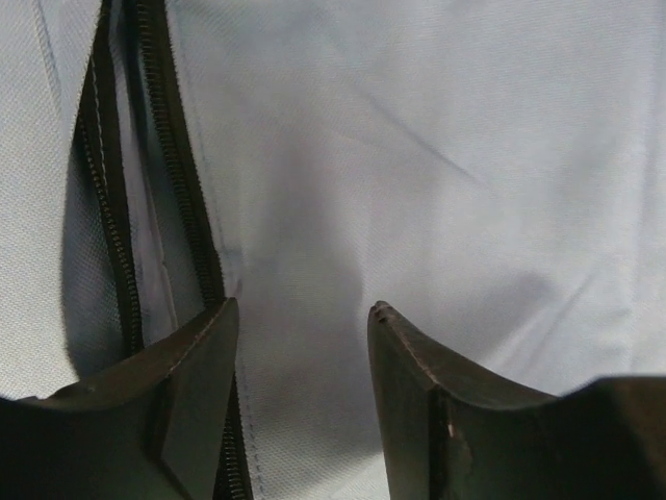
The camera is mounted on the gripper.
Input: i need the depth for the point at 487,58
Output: That's 14.7 centimeters.
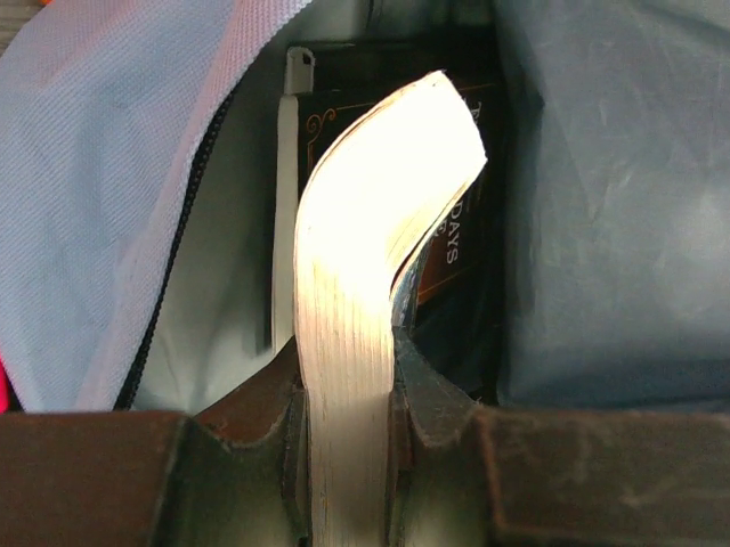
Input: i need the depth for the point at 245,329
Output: That's 24.6 centimeters.
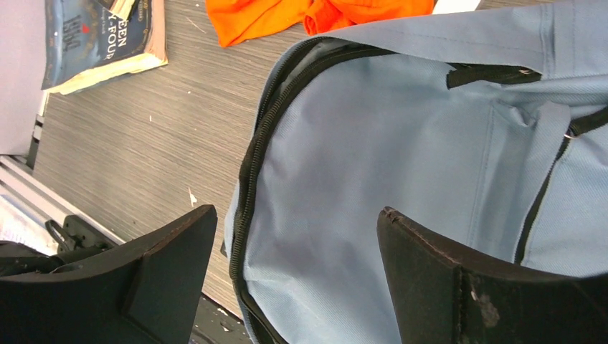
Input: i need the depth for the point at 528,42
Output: That's 20.1 centimeters.
